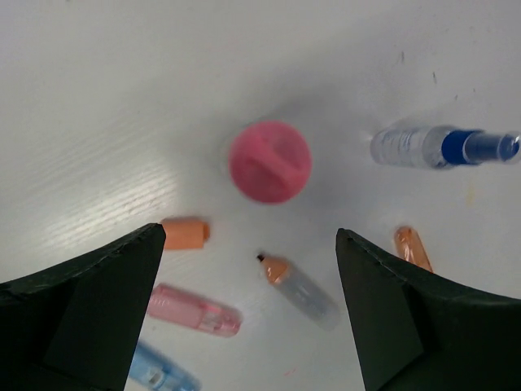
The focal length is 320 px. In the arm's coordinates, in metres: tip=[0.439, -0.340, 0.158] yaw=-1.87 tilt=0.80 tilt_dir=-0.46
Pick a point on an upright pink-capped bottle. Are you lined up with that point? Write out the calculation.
Upright pink-capped bottle: pixel (269, 161)
Spot straight below the gripper: (230, 203)
Error right in the image ≈ 0.011 m
Error up in the image ≈ 0.034 m
Image right, in the arm's axes = (cos(yaw), sin(yaw)) = (cos(-1.87), sin(-1.87)) = (-0.295, -0.956)
Image up, in the arm's axes = (-sin(yaw), cos(yaw)) = (0.956, -0.295)
Move = error right · image right + error up · image up = 0.011 · (-0.295, -0.956) + 0.034 · (0.956, -0.295) = (0.029, -0.021) m
New position = tip + move = (0.439, -0.340) + (0.029, -0.021) = (0.468, -0.361) m
Length of the move = √(0.029² + (-0.021)²) = 0.036 m
Lined up (within 0.02 m)? 0.036 ≥ 0.02, so no
